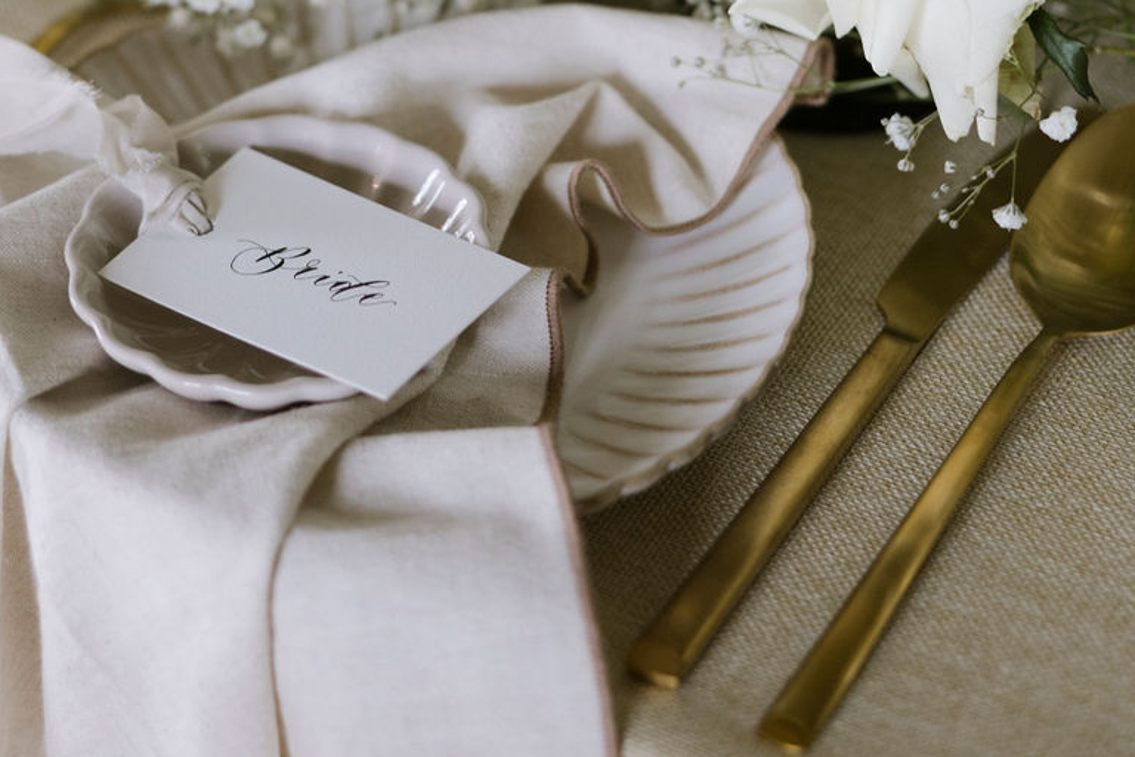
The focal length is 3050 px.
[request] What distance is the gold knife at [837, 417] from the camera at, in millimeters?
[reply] approximately 739 millimeters
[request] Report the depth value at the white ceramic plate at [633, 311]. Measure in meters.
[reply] approximately 0.759 meters
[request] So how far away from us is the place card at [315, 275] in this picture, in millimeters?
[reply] approximately 722 millimeters
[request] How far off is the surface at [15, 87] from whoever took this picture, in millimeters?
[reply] approximately 800 millimeters
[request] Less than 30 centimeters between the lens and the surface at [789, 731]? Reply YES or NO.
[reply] NO
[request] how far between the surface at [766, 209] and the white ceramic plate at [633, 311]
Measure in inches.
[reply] approximately 1.7 inches
